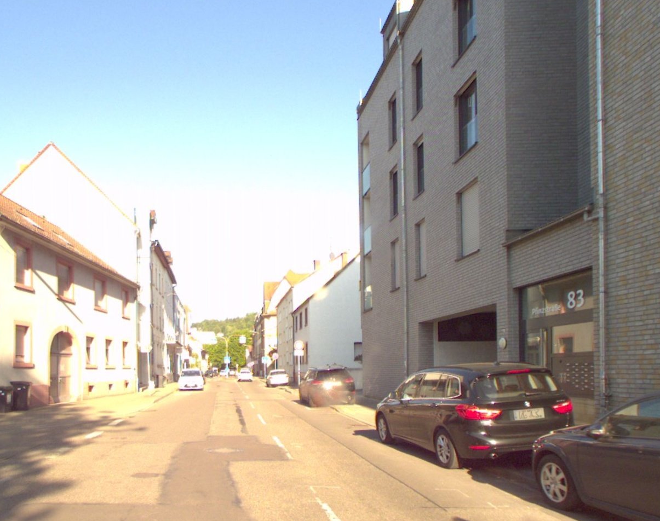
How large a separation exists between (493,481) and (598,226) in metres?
5.74

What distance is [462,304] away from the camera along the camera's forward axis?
55.4 ft

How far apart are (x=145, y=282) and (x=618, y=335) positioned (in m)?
29.2

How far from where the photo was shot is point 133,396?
2613 cm

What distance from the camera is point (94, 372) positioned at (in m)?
24.5

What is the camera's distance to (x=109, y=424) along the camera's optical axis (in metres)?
13.5

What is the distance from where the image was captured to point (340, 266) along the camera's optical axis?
5618cm

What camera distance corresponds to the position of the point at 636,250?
10653mm

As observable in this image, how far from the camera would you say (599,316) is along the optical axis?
37.0 feet

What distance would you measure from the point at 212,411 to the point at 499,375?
40.0 feet

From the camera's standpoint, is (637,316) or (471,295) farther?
(471,295)

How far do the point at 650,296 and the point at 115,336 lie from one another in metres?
24.7

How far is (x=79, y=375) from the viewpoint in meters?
22.7

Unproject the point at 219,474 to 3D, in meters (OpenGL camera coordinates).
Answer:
(-1.57, -3.03, -7.23)

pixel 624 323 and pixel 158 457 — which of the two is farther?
pixel 624 323

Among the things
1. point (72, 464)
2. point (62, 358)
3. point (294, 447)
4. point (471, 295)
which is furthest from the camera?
point (62, 358)

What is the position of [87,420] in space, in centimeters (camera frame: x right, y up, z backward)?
(-756, -479, -1495)

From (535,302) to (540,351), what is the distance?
1.19 m

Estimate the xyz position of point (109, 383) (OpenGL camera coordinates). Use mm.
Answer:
(-11775, -6259, -26220)

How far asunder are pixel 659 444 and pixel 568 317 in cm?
751

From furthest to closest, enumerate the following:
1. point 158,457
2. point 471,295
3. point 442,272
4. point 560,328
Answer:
point 442,272
point 471,295
point 560,328
point 158,457

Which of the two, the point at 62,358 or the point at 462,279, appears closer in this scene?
the point at 462,279

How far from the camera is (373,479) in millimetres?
7499
